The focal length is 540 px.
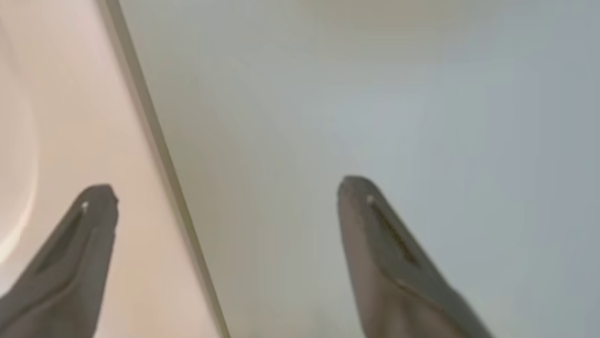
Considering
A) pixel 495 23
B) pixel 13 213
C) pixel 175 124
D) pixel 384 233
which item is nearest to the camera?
pixel 384 233

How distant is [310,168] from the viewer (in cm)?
35.2

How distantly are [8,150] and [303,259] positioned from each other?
23.0 cm

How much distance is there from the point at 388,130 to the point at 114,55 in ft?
0.560

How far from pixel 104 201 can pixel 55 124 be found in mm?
270

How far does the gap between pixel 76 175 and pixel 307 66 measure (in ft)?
0.586

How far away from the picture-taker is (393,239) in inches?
3.52

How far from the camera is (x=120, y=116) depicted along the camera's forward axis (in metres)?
0.326

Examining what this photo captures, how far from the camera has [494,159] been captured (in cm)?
34.8

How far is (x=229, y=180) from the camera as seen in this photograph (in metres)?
0.359

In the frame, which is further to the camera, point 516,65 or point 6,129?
point 6,129

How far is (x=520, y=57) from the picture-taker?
305 millimetres

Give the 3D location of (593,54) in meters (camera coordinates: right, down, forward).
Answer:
(0.157, -0.062, 0.305)

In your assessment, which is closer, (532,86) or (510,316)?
(532,86)

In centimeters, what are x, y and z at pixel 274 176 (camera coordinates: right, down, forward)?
(-1.8, 0.5, 35.6)

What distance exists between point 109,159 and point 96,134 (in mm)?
21

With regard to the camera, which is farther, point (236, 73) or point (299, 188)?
point (299, 188)

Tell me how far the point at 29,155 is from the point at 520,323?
39.2 centimetres

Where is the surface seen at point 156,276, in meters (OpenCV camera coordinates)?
(-0.115, 0.086, 0.420)

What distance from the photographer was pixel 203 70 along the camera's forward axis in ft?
1.008

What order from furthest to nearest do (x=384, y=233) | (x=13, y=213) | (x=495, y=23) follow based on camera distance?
1. (x=13, y=213)
2. (x=495, y=23)
3. (x=384, y=233)

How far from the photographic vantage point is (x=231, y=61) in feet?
0.997

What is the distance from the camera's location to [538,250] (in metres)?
0.397
